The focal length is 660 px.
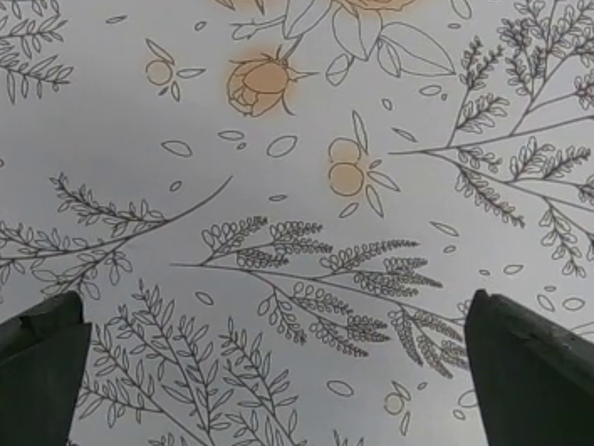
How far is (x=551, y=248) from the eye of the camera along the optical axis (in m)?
0.20

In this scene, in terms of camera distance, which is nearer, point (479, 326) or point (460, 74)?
point (479, 326)

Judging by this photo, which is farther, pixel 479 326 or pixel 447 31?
pixel 447 31

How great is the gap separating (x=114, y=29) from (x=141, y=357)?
0.10 m

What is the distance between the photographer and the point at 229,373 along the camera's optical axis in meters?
0.19

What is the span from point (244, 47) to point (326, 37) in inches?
0.98

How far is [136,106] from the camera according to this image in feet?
0.63

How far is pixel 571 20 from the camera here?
20.6cm

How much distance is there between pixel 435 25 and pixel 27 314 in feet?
0.47

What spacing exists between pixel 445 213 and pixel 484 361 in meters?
0.07

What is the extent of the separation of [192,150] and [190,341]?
0.06 metres

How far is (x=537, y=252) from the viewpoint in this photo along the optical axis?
0.20m

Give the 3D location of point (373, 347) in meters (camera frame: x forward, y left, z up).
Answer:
(0.193, -0.022, -0.037)

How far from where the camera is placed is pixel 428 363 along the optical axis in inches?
7.64

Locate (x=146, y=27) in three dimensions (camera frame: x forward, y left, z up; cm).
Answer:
(19.6, 4.5, 5.8)

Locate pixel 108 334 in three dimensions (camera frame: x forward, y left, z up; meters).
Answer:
(0.187, 0.054, -0.032)

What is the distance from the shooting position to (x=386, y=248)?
0.20 m

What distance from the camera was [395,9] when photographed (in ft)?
0.66

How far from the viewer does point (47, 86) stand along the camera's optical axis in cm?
19.2

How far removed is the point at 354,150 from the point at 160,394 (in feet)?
0.30
